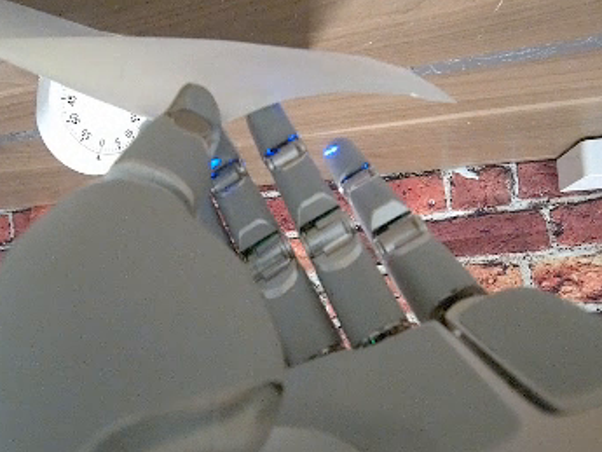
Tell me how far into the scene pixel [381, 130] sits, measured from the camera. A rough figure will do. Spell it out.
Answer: forty-seven centimetres
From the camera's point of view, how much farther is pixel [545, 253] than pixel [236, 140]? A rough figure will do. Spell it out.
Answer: nine centimetres
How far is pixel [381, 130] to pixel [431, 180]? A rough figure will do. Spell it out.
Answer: eighteen centimetres
